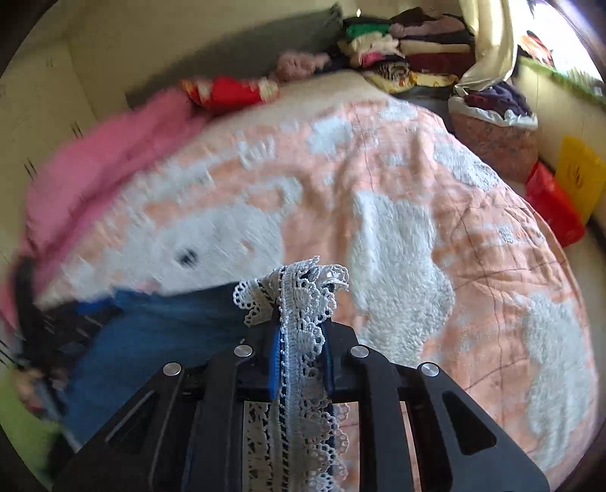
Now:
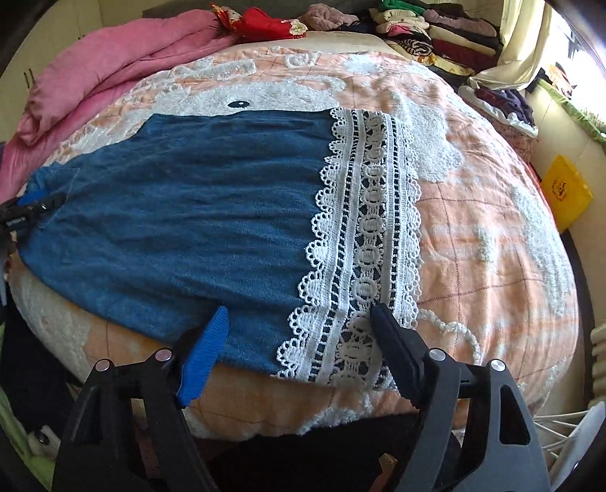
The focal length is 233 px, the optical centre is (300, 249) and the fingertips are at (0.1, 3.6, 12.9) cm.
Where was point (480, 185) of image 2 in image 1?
[471, 354]
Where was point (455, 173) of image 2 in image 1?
[434, 343]
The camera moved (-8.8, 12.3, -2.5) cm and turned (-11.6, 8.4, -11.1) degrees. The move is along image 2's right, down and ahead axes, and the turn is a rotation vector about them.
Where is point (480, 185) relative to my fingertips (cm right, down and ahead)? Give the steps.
In image 1: (471, 354)
Lens distortion: too large to triangulate
Depth: about 16.5 cm
Right of the camera: about 17.1 cm
Down from the camera: about -6.0 cm
Offset = (right, down, depth) - fingertips = (17.1, -6.0, 16.5) - (0.1, 3.6, 12.9) = (17.0, -9.6, 3.6) cm
If I closed now, would that point be between the fingertips? no
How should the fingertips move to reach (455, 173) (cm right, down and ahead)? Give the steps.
In image 1: (434, 343)
Lens distortion: too large to triangulate
Depth: about 17.3 cm
Right of the camera: about 14.4 cm
Down from the camera: about -7.1 cm
Offset = (right, down, depth) - fingertips = (14.4, -7.1, 17.3) - (0.1, 3.6, 12.9) = (14.3, -10.7, 4.4) cm
If I closed now, would that point be between the fingertips? no
